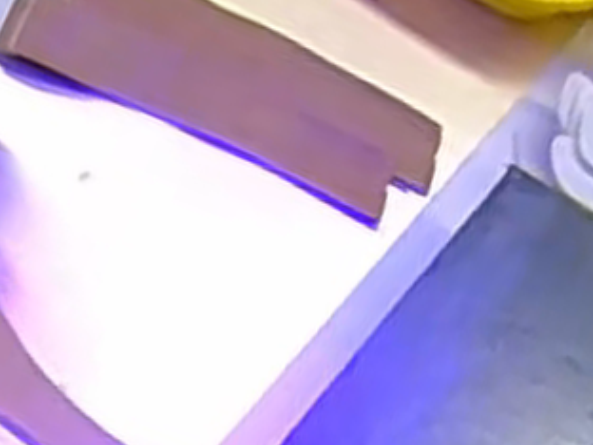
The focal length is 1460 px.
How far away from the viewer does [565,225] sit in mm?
418

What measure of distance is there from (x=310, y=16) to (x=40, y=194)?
11.2 centimetres

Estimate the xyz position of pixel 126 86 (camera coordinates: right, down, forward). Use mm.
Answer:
(-57, -46, 491)

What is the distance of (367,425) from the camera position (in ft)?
1.290

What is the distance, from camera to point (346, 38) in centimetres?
50.1

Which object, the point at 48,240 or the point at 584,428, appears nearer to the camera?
the point at 584,428

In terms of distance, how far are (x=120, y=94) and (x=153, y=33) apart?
0.025 m

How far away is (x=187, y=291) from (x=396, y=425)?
0.332ft

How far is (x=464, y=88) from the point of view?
0.491m

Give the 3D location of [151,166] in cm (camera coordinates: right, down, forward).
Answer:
(-4.8, -1.9, 48.3)

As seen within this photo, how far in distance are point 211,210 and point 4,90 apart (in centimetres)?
8.2

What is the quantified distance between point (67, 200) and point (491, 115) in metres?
0.143

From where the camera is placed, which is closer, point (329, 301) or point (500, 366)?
point (500, 366)

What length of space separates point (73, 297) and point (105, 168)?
46 mm

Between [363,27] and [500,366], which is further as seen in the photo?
[363,27]

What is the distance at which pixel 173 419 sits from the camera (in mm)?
445

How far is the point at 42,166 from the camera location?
48.3 centimetres

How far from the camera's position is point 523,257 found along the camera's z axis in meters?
0.415

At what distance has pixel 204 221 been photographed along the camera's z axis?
47.6 centimetres

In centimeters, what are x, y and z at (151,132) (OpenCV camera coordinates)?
(-4.9, -3.0, 48.7)

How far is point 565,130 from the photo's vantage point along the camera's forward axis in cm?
45.2
